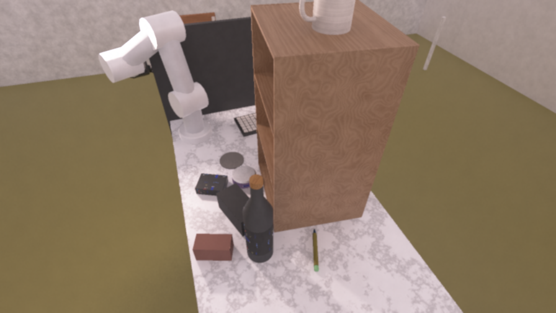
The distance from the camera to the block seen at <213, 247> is 803 millimetres.
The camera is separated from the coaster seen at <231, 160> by 1129 millimetres.
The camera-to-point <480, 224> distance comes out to 2045 millimetres.
